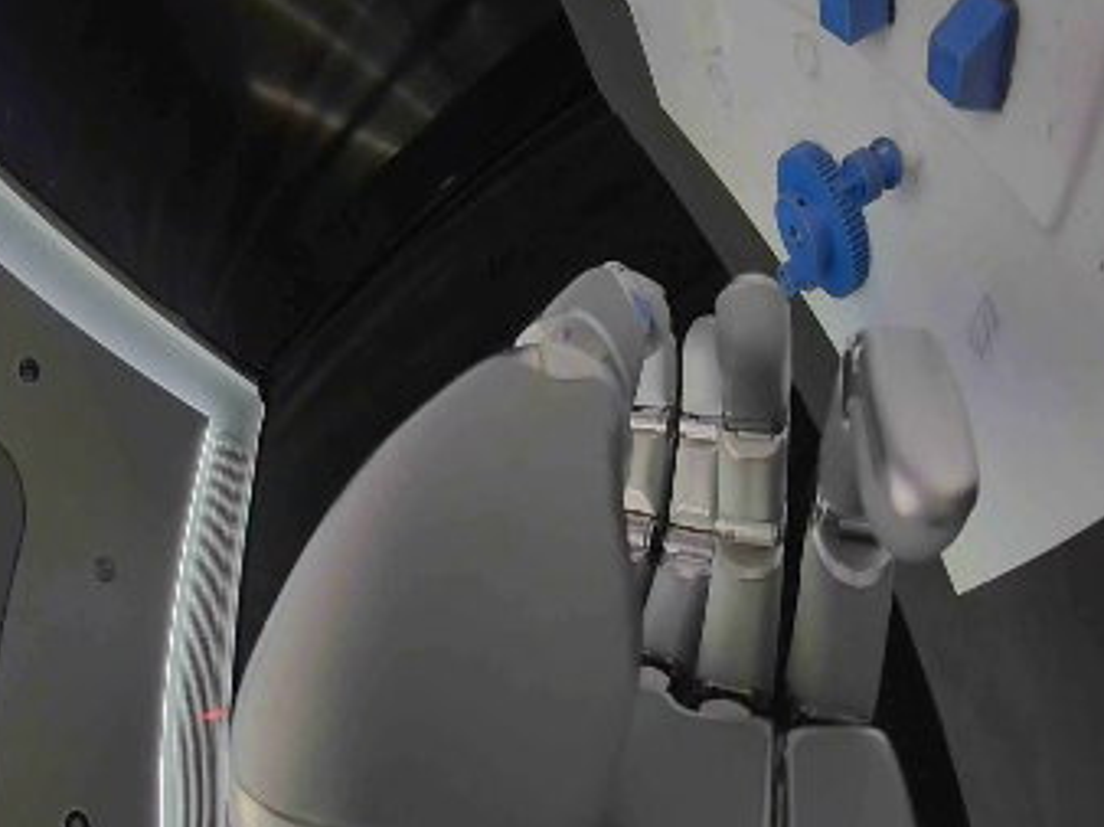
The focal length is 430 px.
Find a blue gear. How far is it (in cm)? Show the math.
Position in the image: (821, 201)
Opposite edges: (837, 165), (837, 295)
Apparent size = 295 - 165 = 130 px
Actual size: about 4.6 cm
Depth = focal length * actual size / apparent size = 430 * 4.6 / 130 = 15.2 cm
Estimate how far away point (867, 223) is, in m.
0.133
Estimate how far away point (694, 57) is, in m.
0.218
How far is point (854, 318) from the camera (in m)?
0.175
